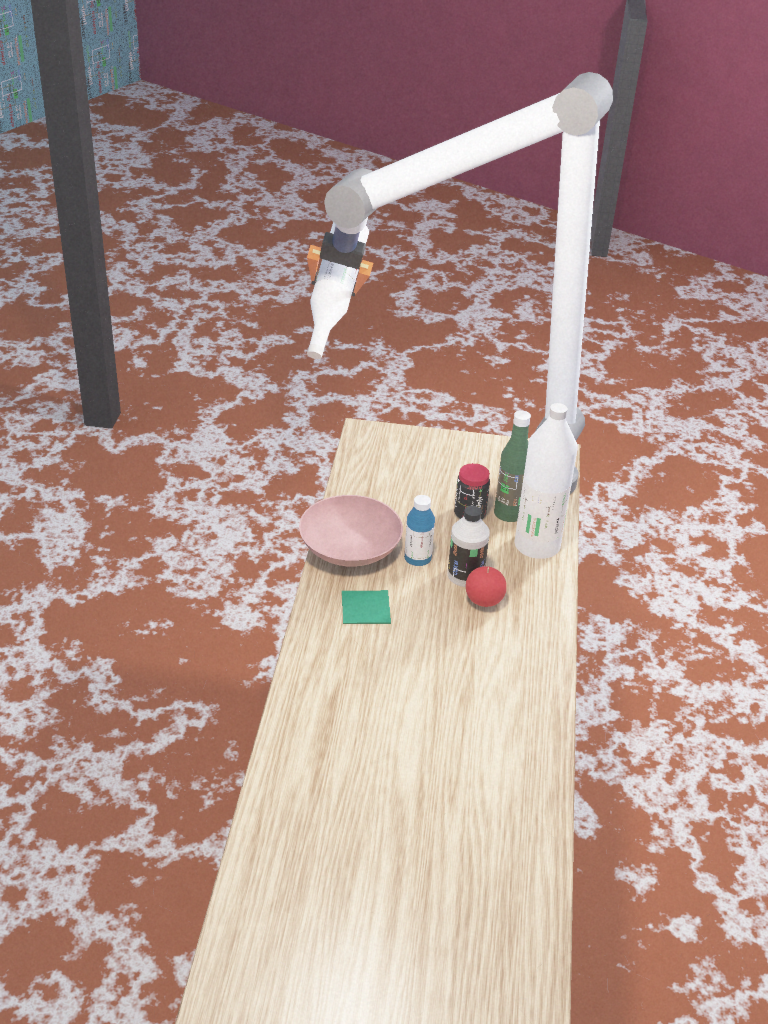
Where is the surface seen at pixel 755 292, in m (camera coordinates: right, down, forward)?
(1.340, -0.792, 4.503)

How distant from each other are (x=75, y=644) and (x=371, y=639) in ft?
3.530

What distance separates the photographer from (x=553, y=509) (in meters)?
2.279

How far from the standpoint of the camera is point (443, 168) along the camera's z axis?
83.54 inches

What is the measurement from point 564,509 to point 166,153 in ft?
11.575

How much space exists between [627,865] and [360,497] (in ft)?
3.065

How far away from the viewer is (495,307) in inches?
170.54

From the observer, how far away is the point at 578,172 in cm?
211.2

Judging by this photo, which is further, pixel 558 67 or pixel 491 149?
pixel 558 67

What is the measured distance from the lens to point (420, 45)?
4.950 m

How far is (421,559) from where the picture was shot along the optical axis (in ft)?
7.574

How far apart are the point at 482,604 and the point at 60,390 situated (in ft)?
6.705

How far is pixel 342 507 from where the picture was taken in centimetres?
239.9

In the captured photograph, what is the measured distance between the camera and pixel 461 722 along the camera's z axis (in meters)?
2.021

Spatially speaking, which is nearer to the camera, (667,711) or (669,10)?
(667,711)

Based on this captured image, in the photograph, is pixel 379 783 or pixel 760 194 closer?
pixel 379 783

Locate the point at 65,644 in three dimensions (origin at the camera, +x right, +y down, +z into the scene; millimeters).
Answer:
(-756, 314, 2962)
